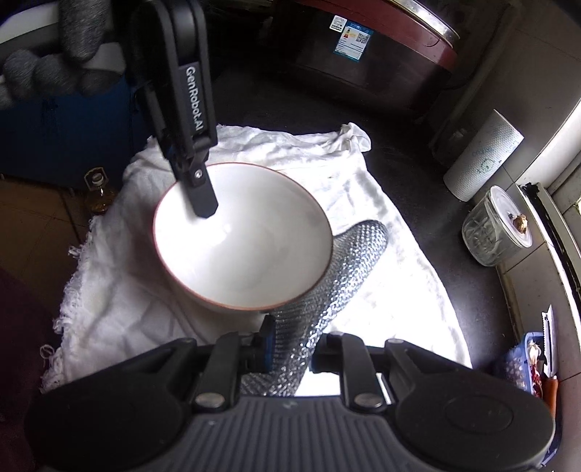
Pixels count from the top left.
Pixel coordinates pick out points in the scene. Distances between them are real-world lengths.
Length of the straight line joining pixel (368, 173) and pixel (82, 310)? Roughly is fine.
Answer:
Roughly 35 centimetres
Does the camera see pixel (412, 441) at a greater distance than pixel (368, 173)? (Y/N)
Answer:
N
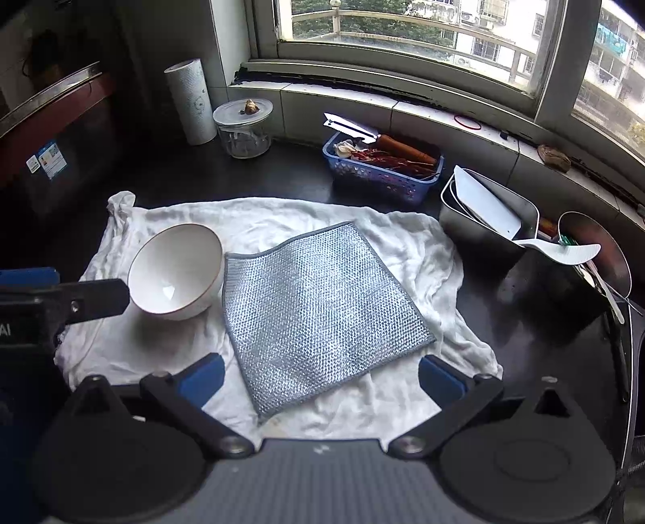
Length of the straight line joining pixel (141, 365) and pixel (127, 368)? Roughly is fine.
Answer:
Roughly 2 centimetres
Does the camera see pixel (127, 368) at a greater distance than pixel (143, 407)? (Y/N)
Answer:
Y
